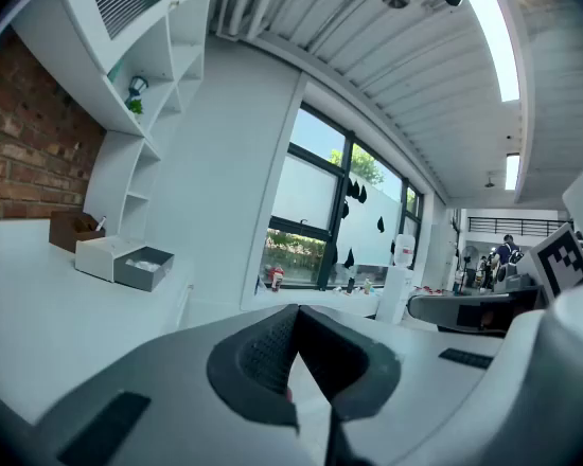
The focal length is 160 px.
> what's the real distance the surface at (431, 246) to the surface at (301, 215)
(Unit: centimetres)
337 cm.
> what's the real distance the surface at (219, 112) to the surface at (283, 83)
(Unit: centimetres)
74 cm.
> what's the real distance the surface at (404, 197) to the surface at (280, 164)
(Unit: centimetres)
280 cm.
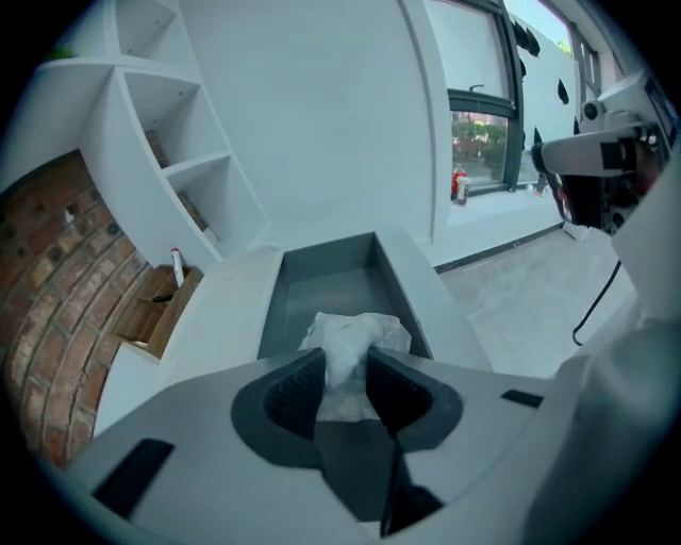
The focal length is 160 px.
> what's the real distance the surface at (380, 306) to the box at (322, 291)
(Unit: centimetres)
8 cm.
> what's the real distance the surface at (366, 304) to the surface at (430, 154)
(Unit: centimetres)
75 cm.
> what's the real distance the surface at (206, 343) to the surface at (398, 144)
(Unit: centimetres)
78 cm.
